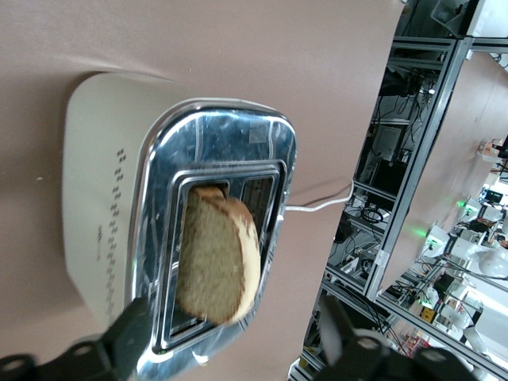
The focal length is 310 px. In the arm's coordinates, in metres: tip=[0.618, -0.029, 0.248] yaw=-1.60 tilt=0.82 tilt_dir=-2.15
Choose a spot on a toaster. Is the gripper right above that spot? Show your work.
Toaster: at (99, 199)
Going straight down, the gripper lands at: (168, 242)
Gap right in the image ~ -0.020 m
Gap up in the image ~ 0.016 m
Image right, in the arm's axes = (cos(yaw), sin(yaw)) = (cos(-1.60), sin(-1.60)) = (-0.029, -1.000)
Image up, in the arm's axes = (-sin(yaw), cos(yaw)) = (1.000, -0.029)
Move = gap right * image right + gap up * image up = -0.020 * (-0.029, -1.000) + 0.016 * (1.000, -0.029) = (0.017, 0.020) m
Target = tip + move = (0.618, -0.029) + (0.017, 0.020) = (0.635, -0.009) m
Distance to move = sqrt(0.017**2 + 0.020**2) = 0.026 m
Lined up (within 0.02 m)? 0.026 >= 0.02, so no
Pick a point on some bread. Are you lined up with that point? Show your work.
Bread: at (218, 263)
Going straight down, the gripper lands at: (168, 242)
Gap right in the image ~ 0.023 m
Gap up in the image ~ -0.016 m
Image right, in the arm's axes = (cos(yaw), sin(yaw)) = (cos(-1.60), sin(-1.60)) = (-0.029, -1.000)
Image up, in the arm's axes = (-sin(yaw), cos(yaw)) = (1.000, -0.029)
Move = gap right * image right + gap up * image up = 0.023 * (-0.029, -1.000) + (-0.016) * (1.000, -0.029) = (-0.017, -0.023) m
Target = tip + move = (0.618, -0.029) + (-0.017, -0.023) = (0.601, -0.052) m
Distance to move = sqrt((-0.017)**2 + (-0.023)**2) = 0.029 m
Lined up (within 0.02 m)? 0.029 >= 0.02, so no
